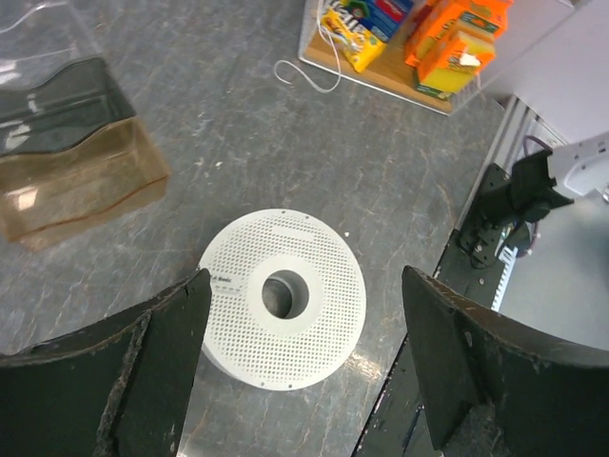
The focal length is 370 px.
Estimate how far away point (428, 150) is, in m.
0.652
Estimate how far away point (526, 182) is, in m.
0.547
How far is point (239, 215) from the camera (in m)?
0.492
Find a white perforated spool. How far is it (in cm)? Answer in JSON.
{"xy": [267, 351], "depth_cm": 38.9}
